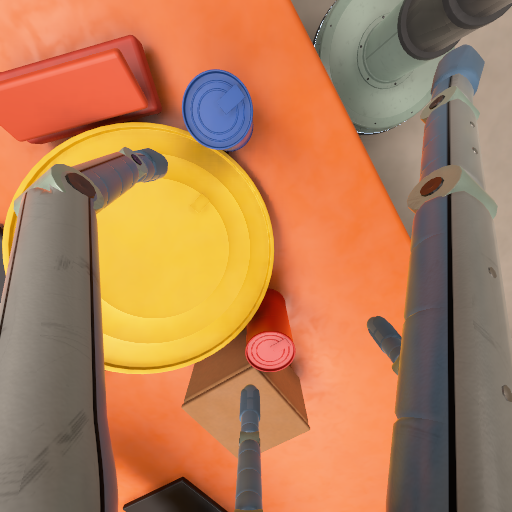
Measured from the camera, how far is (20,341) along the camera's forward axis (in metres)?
0.039

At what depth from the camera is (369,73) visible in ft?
2.703

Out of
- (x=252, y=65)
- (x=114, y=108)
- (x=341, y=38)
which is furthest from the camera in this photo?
(x=341, y=38)

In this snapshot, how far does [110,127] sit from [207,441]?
63.7 centimetres

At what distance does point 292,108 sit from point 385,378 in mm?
522

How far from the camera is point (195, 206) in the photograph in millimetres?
344

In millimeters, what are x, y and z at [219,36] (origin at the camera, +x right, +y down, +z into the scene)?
(-45, -272, 325)

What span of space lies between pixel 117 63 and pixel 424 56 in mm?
718

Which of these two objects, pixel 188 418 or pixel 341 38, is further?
pixel 341 38

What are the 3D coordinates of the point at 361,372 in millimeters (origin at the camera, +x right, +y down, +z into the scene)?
(209, 231, 519)

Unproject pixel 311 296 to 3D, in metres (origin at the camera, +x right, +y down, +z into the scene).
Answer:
(0.097, 0.071, 0.457)

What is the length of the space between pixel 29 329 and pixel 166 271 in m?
0.304

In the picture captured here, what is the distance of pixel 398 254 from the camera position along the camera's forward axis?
0.430 metres

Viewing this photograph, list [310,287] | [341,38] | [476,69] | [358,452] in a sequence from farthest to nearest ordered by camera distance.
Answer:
1. [341,38]
2. [358,452]
3. [310,287]
4. [476,69]

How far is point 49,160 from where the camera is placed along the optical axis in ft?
0.948

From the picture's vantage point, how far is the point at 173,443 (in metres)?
0.590

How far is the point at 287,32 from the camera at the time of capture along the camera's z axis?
1.062 feet

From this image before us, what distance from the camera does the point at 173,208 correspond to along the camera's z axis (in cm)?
33.7

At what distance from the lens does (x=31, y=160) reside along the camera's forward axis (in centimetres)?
37.5

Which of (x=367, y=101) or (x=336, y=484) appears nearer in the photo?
(x=336, y=484)

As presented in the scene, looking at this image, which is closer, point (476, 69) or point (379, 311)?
point (476, 69)

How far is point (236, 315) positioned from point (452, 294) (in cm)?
33.5
